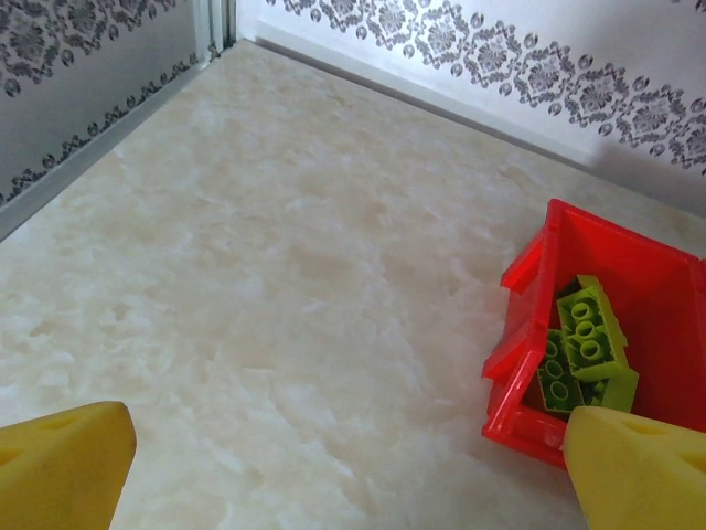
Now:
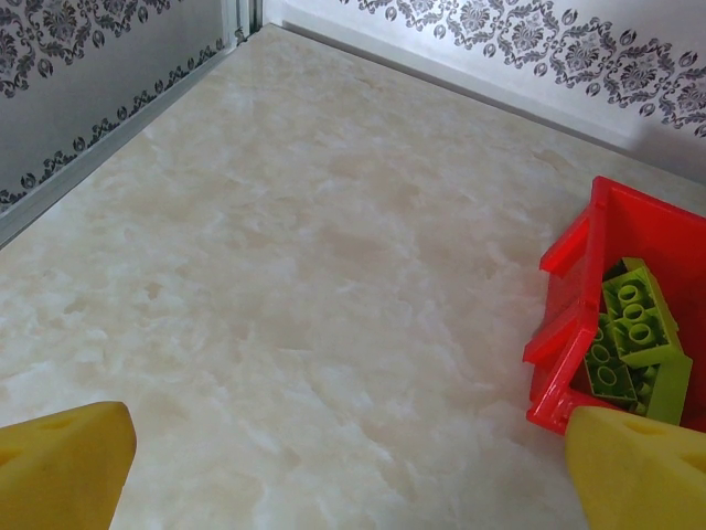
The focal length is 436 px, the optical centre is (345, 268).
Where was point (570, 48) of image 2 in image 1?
[533, 69]
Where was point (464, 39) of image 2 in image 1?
[432, 58]
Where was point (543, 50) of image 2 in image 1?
[507, 71]
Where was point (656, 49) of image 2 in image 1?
[612, 73]
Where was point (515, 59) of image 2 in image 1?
[481, 78]
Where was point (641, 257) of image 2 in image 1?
[595, 275]
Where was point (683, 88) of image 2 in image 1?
[637, 110]
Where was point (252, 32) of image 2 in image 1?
[225, 48]
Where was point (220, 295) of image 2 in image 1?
[187, 315]
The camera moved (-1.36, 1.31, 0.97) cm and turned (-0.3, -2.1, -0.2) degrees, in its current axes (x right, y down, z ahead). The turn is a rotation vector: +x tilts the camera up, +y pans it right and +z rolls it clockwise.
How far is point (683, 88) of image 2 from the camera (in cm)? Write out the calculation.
Same point in image 1: (637, 110)
Lens distortion: small
Without the rotation = (637, 110) rotated by (0.3, 2.1, 0.2) degrees = (662, 104)
Parallax in x = 662 - 683 = -21 px
Pixels from centre = 662 - 345 = 317 px
Depth = (focal length * move right - pixels from centre * move ahead) / parallax = (436 * (-1.36) - 317 * 0.97) / (-21) = (-592.96 - 307.49) / (-21) = -900.45 / (-21) = 42.9 cm
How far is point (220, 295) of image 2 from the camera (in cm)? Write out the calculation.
Same point in image 1: (187, 315)
Lens distortion: small
Without the rotation = (187, 315) rotated by (0.3, 2.1, 0.2) degrees = (205, 312)
Parallax in y = 312 - 295 = 17 px
Pixels from centre = 312 - 268 = 44 px
Depth = (focal length * move down - pixels from centre * move ahead) / parallax = (436 * 1.31 - 44 * 0.97) / 17 = (571.16 - 42.68) / 17 = 528.48 / 17 = 31.1 cm
